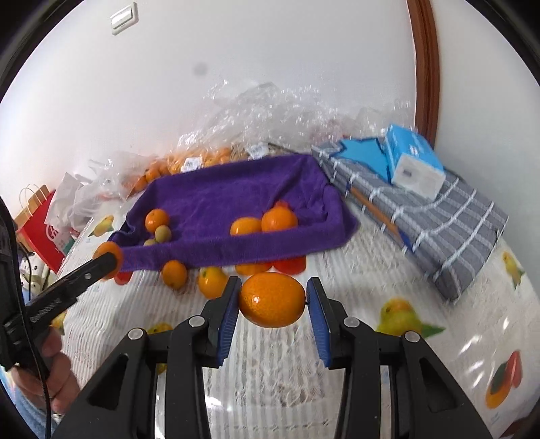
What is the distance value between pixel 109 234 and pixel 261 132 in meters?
0.396

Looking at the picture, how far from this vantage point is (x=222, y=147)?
0.444 m

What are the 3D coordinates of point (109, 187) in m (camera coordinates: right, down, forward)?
(-0.357, -0.092, 0.341)

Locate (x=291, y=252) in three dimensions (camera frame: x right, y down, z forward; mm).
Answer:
(20, 26, 232)

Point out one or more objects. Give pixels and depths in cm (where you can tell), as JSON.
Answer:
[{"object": "tray", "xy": [236, 196], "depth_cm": 34.3}, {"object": "red paper bag", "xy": [42, 233]}, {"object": "loose orange", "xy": [174, 274], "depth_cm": 21.2}, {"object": "grey checked box", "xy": [429, 209], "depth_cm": 24.4}]

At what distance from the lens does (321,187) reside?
0.926 feet

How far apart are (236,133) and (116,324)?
0.445m

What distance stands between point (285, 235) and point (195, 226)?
0.152 meters

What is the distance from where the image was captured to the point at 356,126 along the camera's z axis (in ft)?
1.423

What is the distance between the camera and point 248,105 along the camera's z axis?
1.417 ft

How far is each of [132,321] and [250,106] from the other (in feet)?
1.593

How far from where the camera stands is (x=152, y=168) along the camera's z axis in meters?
0.447

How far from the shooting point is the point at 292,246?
229mm

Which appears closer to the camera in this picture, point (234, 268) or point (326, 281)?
point (326, 281)

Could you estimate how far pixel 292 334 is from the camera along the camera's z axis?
17.3 centimetres

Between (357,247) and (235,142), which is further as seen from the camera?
(235,142)

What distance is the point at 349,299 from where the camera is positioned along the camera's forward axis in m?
0.190

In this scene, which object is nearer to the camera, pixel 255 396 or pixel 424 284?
pixel 255 396
